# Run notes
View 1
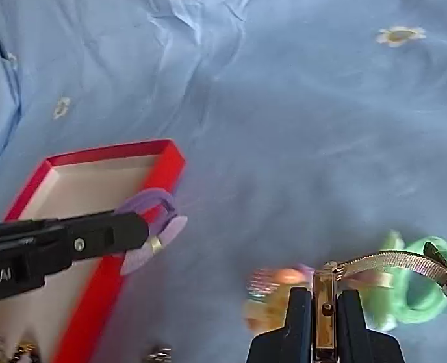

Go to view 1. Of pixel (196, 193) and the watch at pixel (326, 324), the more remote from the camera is pixel (196, 193).
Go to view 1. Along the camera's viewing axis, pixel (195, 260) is 26.3 cm out.
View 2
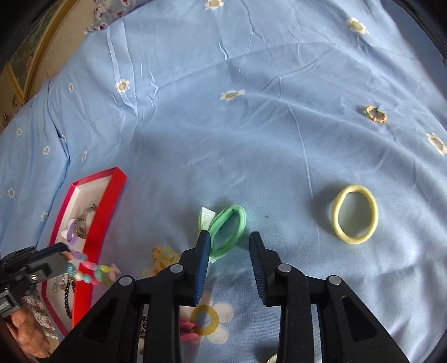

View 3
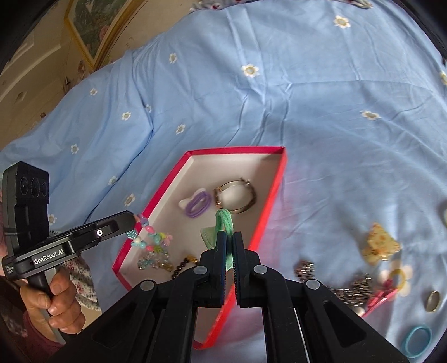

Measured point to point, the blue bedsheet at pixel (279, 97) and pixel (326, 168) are 26.5 cm apart.
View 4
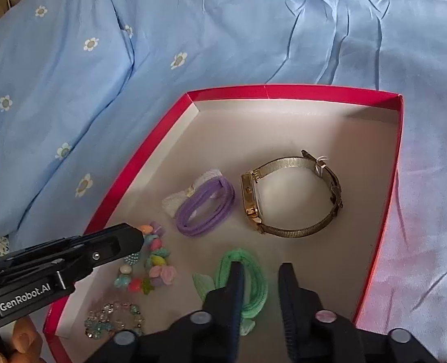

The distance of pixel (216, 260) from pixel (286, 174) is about 7.5 cm.
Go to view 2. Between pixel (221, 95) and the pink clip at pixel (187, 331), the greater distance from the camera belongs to pixel (221, 95).
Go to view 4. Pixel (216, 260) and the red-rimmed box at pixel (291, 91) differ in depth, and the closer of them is pixel (216, 260).
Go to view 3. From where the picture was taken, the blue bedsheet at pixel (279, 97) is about 38.7 cm away.
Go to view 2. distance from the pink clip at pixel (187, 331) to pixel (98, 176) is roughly 29.2 cm
